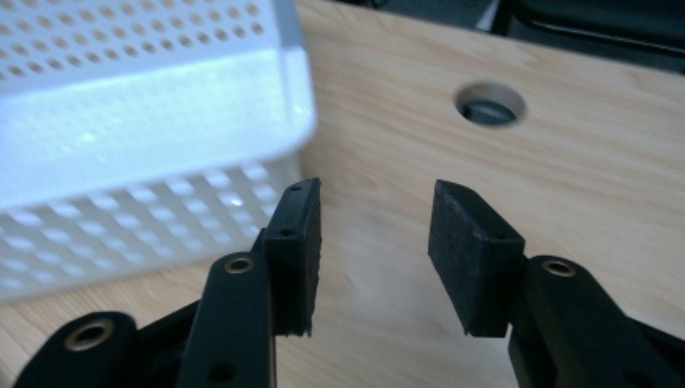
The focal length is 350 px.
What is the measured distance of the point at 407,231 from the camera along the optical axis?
0.645 ft

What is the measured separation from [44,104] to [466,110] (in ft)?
1.10

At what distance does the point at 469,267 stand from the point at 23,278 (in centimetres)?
20.9

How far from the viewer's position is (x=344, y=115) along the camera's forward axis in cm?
25.4

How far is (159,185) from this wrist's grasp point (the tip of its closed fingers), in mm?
88

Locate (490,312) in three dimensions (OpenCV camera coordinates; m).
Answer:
(0.033, 0.027, 0.078)

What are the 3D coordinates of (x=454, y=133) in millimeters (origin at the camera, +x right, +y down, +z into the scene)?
(76, -41, 237)

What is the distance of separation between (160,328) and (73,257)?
5.57 inches

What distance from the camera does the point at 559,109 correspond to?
0.805ft

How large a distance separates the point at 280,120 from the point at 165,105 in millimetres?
97

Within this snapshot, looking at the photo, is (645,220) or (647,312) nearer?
(647,312)

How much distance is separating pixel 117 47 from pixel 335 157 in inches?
8.09

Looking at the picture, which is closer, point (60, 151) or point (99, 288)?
point (99, 288)

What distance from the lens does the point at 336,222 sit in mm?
203

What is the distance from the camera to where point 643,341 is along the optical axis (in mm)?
52

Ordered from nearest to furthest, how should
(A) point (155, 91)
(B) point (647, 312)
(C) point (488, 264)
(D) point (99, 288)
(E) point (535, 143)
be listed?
(C) point (488, 264) → (B) point (647, 312) → (D) point (99, 288) → (E) point (535, 143) → (A) point (155, 91)

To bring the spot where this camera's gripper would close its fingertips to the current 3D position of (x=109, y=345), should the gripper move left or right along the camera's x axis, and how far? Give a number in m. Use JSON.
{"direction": "left", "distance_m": 0.044}

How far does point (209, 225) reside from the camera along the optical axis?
0.17m

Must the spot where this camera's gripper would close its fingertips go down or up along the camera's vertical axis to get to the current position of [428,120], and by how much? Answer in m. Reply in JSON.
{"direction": "up", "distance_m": 0.058}

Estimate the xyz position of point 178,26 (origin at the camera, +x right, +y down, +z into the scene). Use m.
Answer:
(-0.130, -0.132, 0.277)

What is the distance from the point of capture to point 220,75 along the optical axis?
28.8 centimetres

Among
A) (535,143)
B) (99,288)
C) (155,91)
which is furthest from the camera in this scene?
(155,91)

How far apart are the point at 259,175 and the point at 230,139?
112 millimetres

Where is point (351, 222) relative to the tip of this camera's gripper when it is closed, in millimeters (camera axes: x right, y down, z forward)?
(-3, 10, 90)

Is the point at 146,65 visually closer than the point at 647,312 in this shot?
No

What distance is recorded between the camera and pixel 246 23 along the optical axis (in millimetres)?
282

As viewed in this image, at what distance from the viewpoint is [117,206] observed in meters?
0.15
